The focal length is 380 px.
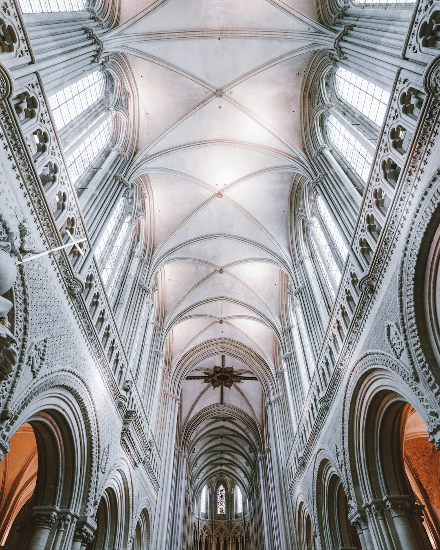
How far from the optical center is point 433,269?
711cm

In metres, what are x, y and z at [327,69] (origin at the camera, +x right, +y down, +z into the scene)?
(4.03, -7.69, 14.37)

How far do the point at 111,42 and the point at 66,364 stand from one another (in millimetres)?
10468

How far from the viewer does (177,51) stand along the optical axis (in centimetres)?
1466

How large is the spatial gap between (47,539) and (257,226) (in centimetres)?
1523

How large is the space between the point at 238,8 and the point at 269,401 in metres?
20.1

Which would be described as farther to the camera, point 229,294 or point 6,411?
point 229,294

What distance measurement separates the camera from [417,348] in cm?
707

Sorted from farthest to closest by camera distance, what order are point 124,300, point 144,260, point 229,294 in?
point 229,294 > point 144,260 > point 124,300

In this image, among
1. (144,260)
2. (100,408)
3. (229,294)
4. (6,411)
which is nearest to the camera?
(6,411)

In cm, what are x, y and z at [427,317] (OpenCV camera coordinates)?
(386, 80, 716)

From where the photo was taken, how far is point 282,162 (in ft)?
55.5

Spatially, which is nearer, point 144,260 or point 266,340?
point 144,260

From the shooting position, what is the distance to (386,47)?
29.9 ft

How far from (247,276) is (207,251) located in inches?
115

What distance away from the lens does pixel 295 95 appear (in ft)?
52.3

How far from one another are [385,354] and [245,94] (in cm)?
1224

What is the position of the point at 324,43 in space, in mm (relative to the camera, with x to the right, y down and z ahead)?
(3481, -7716, 12812)

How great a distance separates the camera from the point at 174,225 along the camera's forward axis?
19.7 meters

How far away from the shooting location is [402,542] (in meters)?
8.40

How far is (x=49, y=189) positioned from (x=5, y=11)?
3.24 m

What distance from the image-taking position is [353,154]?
12789 mm

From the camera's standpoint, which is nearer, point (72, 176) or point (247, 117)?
point (72, 176)
